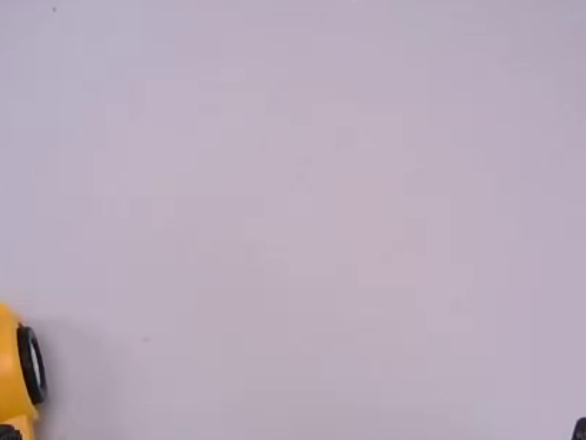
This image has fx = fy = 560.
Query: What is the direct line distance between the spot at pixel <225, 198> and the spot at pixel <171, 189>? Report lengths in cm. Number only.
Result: 2.5
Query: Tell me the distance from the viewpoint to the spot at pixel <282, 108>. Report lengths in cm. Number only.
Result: 29.3
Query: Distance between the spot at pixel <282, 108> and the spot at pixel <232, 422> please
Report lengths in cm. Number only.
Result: 16.0
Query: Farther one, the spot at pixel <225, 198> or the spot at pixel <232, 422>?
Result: spot at pixel <225, 198>
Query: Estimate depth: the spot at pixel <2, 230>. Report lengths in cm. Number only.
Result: 22.9
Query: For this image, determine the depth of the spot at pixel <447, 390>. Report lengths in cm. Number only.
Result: 22.7
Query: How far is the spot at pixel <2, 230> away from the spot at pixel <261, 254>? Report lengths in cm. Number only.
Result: 10.7
